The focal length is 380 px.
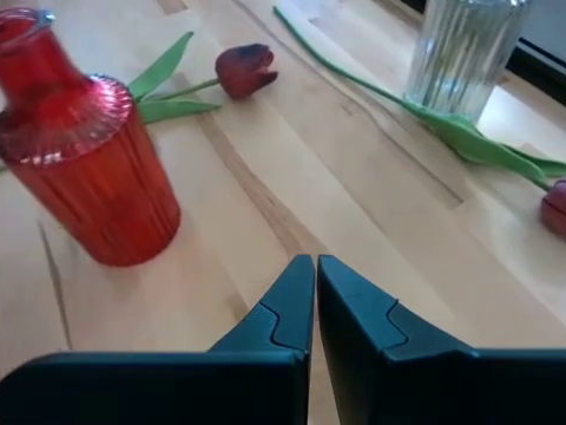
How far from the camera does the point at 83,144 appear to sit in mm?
150

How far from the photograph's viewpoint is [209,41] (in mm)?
343

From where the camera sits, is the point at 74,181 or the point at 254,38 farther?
the point at 254,38

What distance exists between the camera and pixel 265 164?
0.257 meters

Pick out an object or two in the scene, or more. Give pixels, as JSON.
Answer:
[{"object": "clear fluted glass vase", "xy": [462, 53]}]

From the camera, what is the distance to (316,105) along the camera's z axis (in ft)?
0.948

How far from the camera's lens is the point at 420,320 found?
0.222ft

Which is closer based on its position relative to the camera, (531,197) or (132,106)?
(132,106)

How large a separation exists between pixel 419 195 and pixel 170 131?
0.586 ft

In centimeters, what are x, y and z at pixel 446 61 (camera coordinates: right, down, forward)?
(10.4, -9.5, 23.9)

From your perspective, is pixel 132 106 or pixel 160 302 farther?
pixel 160 302

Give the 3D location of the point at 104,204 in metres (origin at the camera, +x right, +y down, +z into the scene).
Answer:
(-0.081, -0.003, 0.173)

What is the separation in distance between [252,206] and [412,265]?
0.326 ft

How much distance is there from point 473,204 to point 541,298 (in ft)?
0.208

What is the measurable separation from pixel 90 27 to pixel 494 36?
0.350 meters

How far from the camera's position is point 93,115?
0.151m

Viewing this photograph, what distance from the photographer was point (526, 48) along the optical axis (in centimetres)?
29.2

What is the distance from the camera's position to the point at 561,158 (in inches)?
9.86
